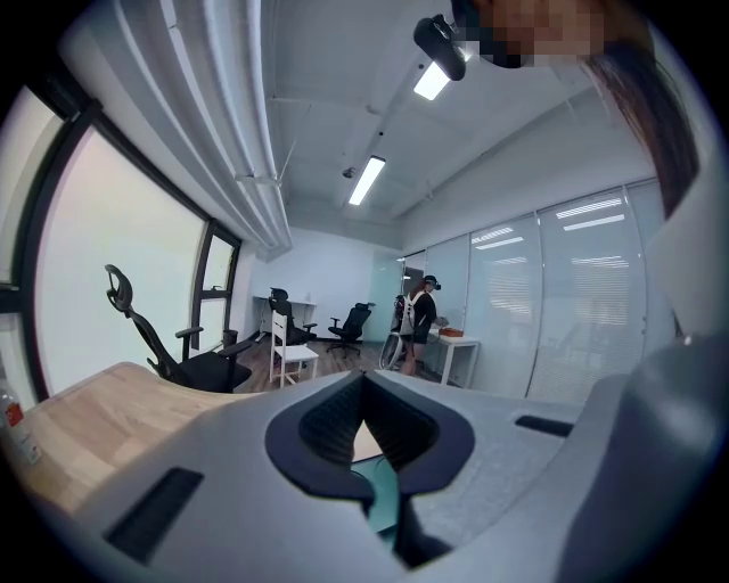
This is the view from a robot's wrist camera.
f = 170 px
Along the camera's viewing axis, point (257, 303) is 125 in out.
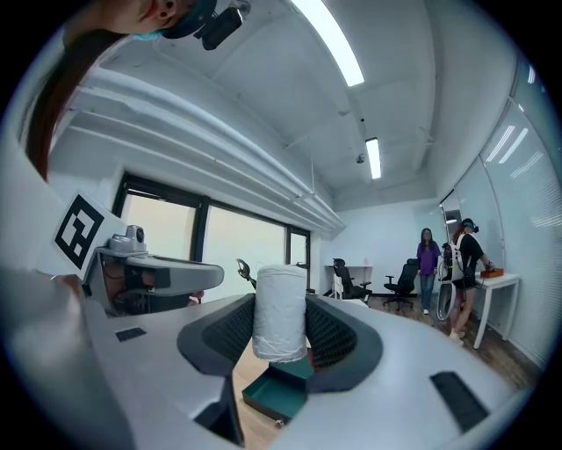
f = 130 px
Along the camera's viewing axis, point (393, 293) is 101 in out.
